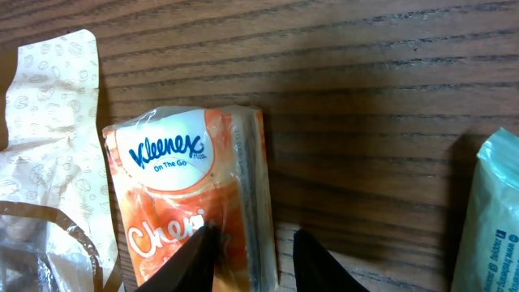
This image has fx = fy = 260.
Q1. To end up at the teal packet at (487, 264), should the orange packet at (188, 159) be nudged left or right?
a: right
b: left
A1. a

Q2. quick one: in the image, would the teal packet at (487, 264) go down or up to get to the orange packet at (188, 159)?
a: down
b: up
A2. b

